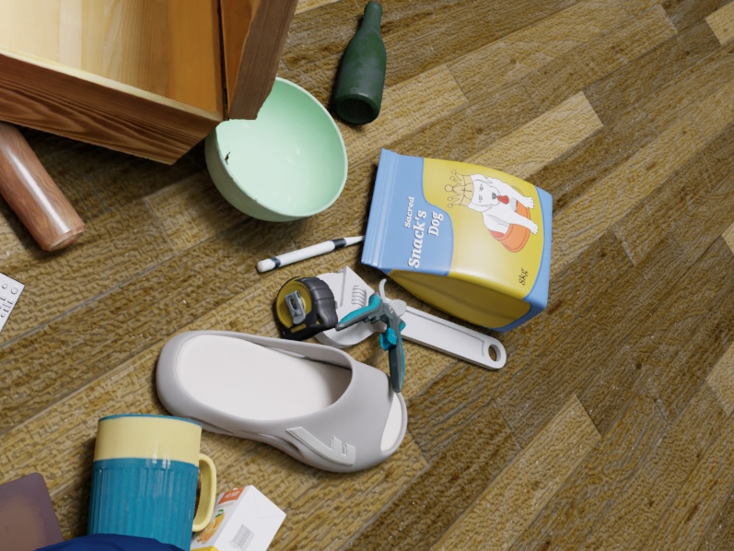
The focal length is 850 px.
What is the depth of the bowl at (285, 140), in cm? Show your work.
Opposite edges: (226, 200), (332, 117)
Real span across the line of sight ≈ 13.5 cm
Span in pixels = √((332 - 226)² + (200 - 117)²) = 135 px
Depth = focal length × real span / span in pixels = 850 × 13.5 / 135 = 85.0 cm
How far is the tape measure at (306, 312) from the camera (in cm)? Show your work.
Opposite edges: (273, 308), (336, 308)
Real span across the line of sight ≈ 6.1 cm
Span in pixels = 336 - 273 = 63 px
Depth = focal length × real span / span in pixels = 850 × 6.1 / 63 = 82.3 cm
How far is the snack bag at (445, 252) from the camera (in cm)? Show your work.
Opposite edges: (367, 221), (551, 258)
Real span across the line of sight ≈ 21.0 cm
Span in pixels = √((551 - 367)² + (258 - 221)²) = 188 px
Depth = focal length × real span / span in pixels = 850 × 21.0 / 188 = 94.9 cm
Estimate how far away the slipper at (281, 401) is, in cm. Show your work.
Opposite edges: (160, 350), (405, 434)
Real span across the line of sight ≈ 23.6 cm
Span in pixels = √((405 - 160)² + (434 - 350)²) = 259 px
Depth = focal length × real span / span in pixels = 850 × 23.6 / 259 = 77.5 cm
